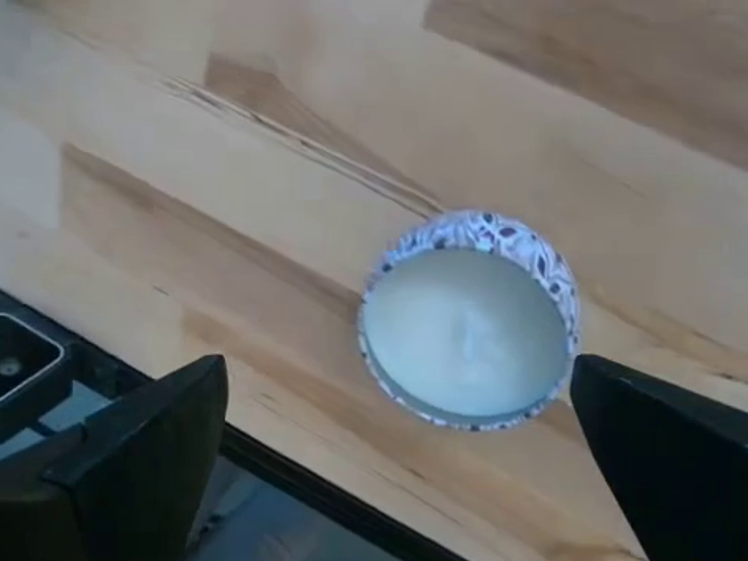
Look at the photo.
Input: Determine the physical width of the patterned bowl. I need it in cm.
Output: 5.9 cm, roughly.
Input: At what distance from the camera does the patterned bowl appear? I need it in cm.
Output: The camera is 14.7 cm from the patterned bowl.
